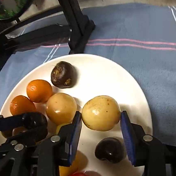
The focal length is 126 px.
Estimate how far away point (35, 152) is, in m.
0.066
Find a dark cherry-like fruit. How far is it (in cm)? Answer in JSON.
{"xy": [109, 150], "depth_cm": 11.6}
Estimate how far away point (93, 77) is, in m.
0.193
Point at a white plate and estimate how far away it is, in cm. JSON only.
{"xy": [124, 82], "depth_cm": 16.0}
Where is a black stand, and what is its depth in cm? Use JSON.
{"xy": [75, 30], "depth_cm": 24.2}
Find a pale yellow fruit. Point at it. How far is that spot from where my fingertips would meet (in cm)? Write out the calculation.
Where the fingertips would meet: pixel (102, 117), depth ~ 12.9 cm
Pale yellow fruit: pixel (101, 113), depth ~ 11.0 cm
Forward = object depth - fingertip depth = 11.0 - 12.9 = -1.9 cm
Right of the fingertips ~ -0.2 cm
Down from the fingertips ~ -1.0 cm
Straight-line distance = sqrt(forward**2 + right**2 + down**2) = sqrt((-1.9)**2 + (-0.2)**2 + (-1.0)**2) = 2.2 cm
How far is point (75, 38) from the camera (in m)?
0.245
